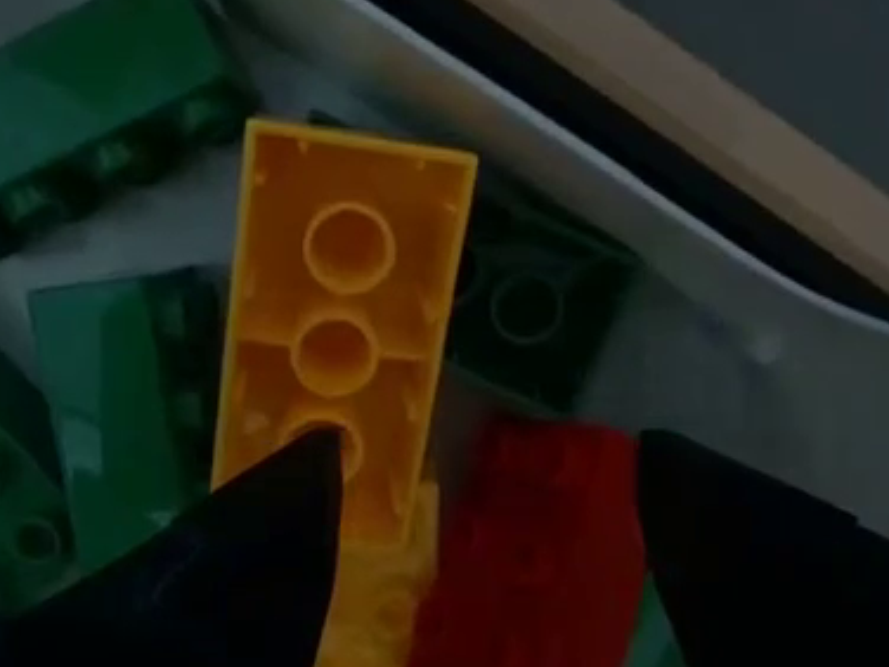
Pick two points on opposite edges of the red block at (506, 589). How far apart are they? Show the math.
Physical size ≈ 3.5 cm
Edges: (435, 572), (634, 622)
Apparent size = sqrt((634 - 435)^2 + (622 - 572)^2) = 205 px
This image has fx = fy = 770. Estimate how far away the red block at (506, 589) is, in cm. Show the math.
Distance = focal length * physical size / apparent size = 770 * 3.5 / 205 = 13.1 cm
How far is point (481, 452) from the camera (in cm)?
14.3
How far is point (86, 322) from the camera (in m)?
0.123
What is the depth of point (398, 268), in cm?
11.1
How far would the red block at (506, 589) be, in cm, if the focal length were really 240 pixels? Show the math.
Distance = focal length * physical size / apparent size = 240 * 3.5 / 205 = 4.1 cm
